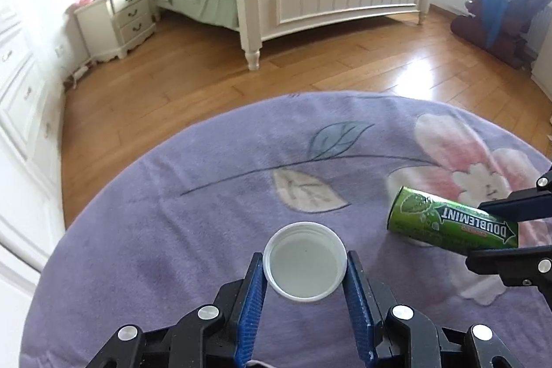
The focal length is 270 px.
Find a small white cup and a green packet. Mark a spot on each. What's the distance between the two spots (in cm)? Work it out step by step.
Small white cup: pixel (305, 258), depth: about 11.2 cm
Green packet: pixel (446, 224), depth: about 12.2 cm
Difference in the image plane: about 7.3 cm
Depth difference = 12.2 - 11.2 = 1.0 cm
Distance = sqrt(difference in the image plane^2 + depth difference^2) = sqrt(7.3^2 + 1.0^2) = 7.4 cm
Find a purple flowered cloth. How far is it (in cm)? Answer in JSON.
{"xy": [179, 226], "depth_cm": 15.4}
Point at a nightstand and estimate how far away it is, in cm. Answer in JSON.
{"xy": [118, 22], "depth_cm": 142.7}
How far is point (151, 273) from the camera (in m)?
0.137
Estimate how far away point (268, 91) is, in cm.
118.6
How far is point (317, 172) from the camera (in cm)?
17.9
